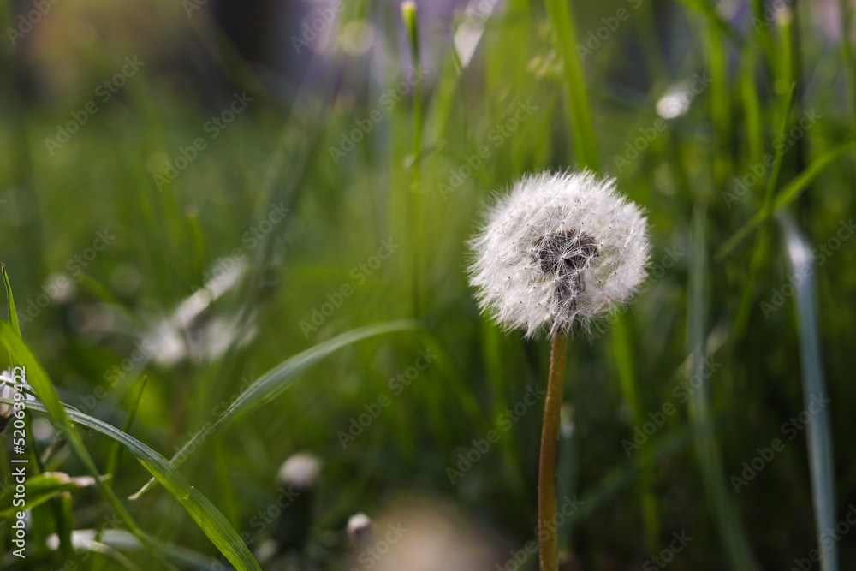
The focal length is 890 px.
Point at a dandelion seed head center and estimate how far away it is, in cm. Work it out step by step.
Pixel: (564, 253)
Endpoints: (532, 258), (599, 247)
Span in the image = √((599 − 532)² + (258 − 247)²) = 68 px
Actual span ≈ 1.6 cm
Depth = focal length × actual span / span in the image = 890 × 1.6 / 68 = 20.9 cm
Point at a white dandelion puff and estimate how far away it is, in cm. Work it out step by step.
Pixel: (558, 253)
Endpoints: (478, 296), (640, 212)
Span in the image = √((640 − 478)² + (296 − 212)²) = 182 px
Actual span ≈ 4.5 cm
Depth = focal length × actual span / span in the image = 890 × 4.5 / 182 = 22.0 cm
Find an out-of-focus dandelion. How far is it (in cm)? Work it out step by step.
Pixel: (295, 501)
Endpoints: (288, 550), (303, 452)
Span in the image = √((303 − 288)² + (550 − 452)²) = 99 px
Actual span ≈ 3.3 cm
Depth = focal length × actual span / span in the image = 890 × 3.3 / 99 = 29.7 cm
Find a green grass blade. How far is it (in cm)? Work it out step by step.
Pixel: (288, 374)
Endpoints: (131, 497), (411, 320)
Span in the image = √((411 − 131)² + (497 − 320)²) = 331 px
Actual span ≈ 8.8 cm
Depth = focal length × actual span / span in the image = 890 × 8.8 / 331 = 23.7 cm
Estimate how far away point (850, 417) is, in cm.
32.3
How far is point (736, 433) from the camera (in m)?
0.329
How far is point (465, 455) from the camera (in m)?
0.370
